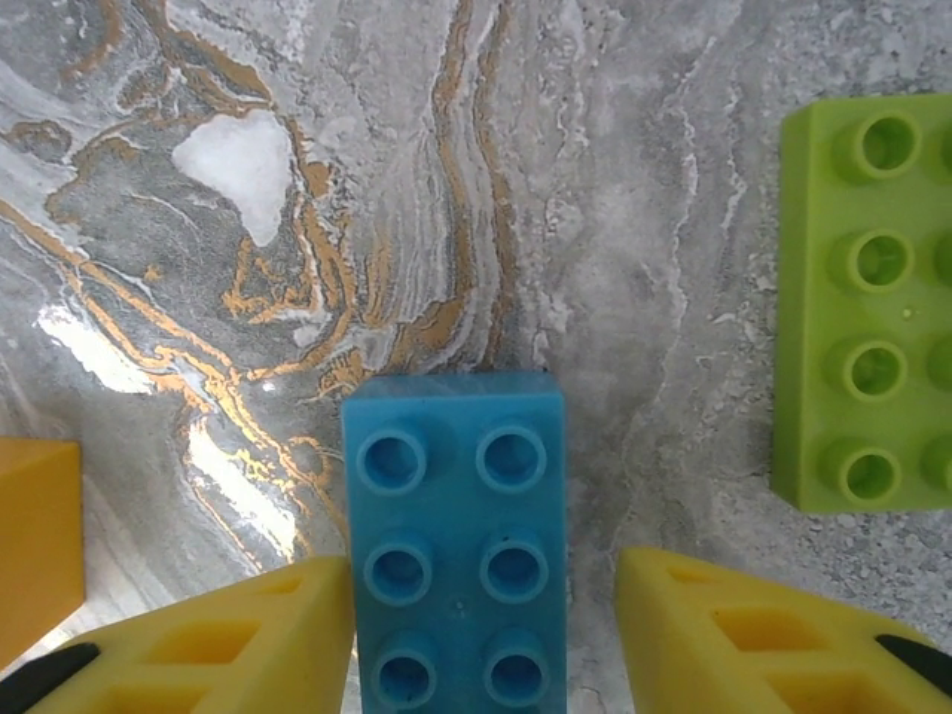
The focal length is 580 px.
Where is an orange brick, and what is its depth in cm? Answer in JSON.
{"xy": [37, 537], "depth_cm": 9.5}
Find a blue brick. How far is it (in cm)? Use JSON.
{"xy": [454, 507], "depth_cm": 8.3}
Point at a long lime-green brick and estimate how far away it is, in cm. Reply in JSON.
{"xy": [870, 298], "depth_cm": 8.7}
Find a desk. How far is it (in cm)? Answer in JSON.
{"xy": [299, 223], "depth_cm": 9.7}
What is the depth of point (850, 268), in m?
0.084
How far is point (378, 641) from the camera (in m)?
0.086
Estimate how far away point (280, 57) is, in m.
0.093
